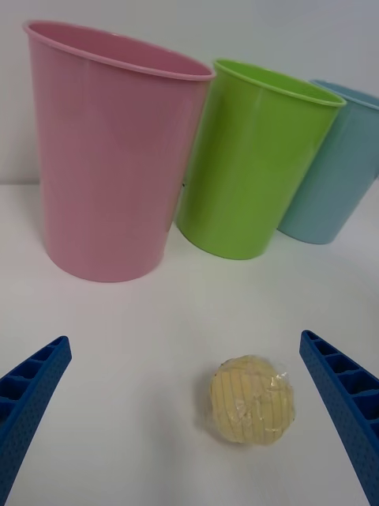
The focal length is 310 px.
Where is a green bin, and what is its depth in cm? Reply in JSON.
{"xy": [253, 143], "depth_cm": 34.4}
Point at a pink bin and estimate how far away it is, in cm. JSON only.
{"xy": [116, 137], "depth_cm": 25.1}
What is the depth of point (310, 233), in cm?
52.5
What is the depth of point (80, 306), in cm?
32.5
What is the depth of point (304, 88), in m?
0.423
